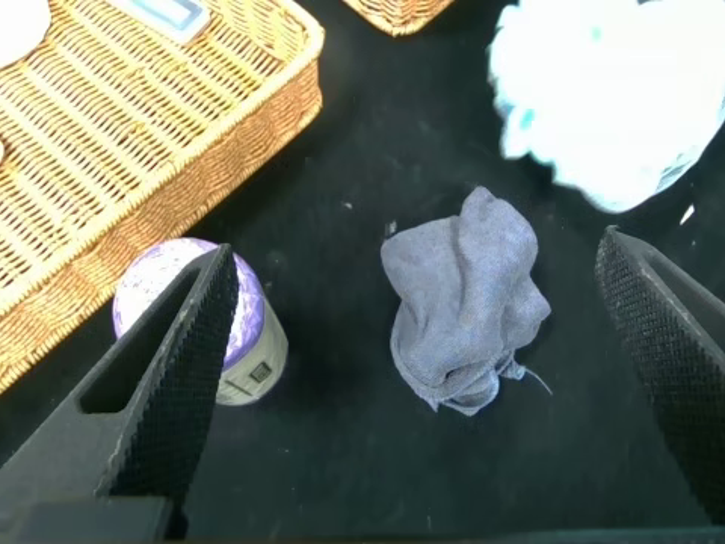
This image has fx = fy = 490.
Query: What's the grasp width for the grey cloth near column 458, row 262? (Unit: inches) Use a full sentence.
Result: The real width of the grey cloth near column 458, row 262 is roughly 3.4 inches.
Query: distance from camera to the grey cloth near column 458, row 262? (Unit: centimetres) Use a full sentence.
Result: In camera coordinates, the grey cloth near column 458, row 262 has a depth of 28.6 centimetres.
